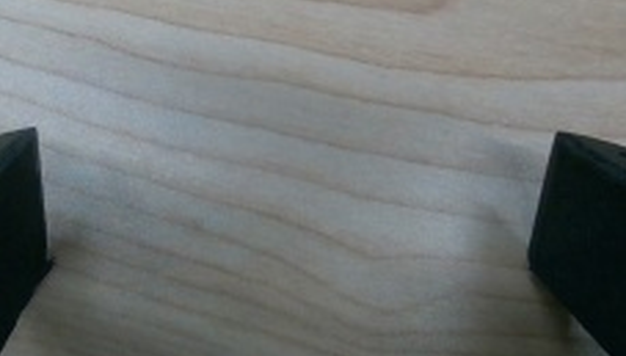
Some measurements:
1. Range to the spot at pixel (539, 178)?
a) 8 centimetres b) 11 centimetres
b
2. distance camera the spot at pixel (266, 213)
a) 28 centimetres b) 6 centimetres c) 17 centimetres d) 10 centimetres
d
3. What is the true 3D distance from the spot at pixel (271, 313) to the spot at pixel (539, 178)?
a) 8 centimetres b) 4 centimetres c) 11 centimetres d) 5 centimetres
d
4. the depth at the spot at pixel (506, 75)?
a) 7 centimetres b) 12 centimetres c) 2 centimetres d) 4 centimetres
b
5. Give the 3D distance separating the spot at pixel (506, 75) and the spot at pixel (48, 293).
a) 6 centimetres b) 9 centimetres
b
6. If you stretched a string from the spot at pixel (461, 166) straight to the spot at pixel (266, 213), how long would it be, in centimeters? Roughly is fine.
4 centimetres
